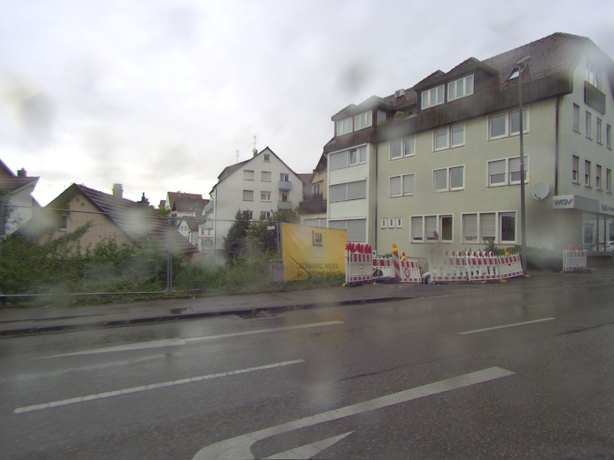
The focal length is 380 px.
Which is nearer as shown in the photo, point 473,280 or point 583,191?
point 473,280

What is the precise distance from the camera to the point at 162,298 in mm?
8991

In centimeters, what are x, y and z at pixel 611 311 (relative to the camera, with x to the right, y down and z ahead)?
(640, 166, 825)

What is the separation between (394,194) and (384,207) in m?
1.30

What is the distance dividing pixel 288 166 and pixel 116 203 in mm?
36608

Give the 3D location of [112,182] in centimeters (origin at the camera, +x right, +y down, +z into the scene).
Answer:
(-1173, -276, 2225)

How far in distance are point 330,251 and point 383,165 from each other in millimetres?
17967

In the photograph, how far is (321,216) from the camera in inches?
1405

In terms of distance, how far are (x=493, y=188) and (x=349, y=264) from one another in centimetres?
1506

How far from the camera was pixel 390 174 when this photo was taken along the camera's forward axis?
29.4m

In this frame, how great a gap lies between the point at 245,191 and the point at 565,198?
39.0 meters

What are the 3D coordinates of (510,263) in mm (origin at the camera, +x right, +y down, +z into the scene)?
(9212, 1487, 17618)

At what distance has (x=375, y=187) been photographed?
1197 inches

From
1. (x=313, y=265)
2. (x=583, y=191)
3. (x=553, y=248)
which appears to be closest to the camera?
(x=313, y=265)

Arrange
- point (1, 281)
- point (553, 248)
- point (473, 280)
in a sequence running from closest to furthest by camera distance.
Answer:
point (1, 281), point (473, 280), point (553, 248)

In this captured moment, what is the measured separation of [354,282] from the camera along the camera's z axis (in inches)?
484

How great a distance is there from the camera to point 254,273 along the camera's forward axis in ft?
36.4

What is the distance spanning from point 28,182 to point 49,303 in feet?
81.3

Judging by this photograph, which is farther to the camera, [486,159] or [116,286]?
[486,159]

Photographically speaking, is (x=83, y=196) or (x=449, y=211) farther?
(x=449, y=211)

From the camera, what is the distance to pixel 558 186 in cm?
2067

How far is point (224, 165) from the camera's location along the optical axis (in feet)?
175

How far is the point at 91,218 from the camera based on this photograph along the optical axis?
622 inches
